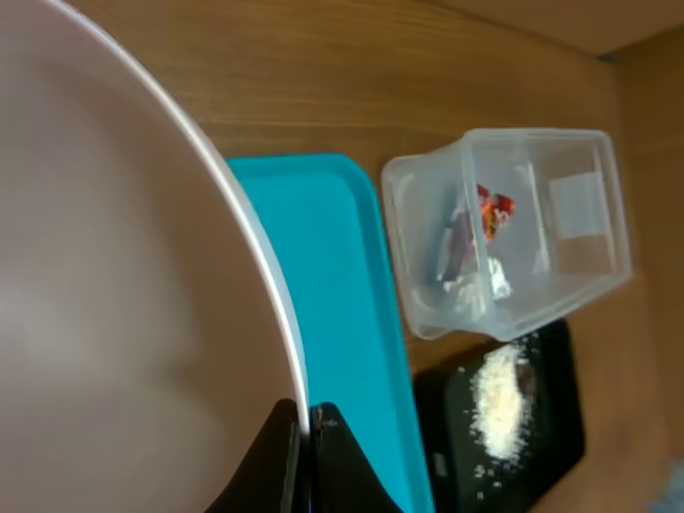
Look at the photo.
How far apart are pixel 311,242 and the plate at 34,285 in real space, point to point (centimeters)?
30.1 centimetres.
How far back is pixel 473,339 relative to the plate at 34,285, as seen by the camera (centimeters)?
44.2 centimetres.
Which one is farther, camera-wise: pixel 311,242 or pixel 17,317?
Pixel 311,242.
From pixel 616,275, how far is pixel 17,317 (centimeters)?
64.5 centimetres.
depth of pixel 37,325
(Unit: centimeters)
11.2 centimetres.
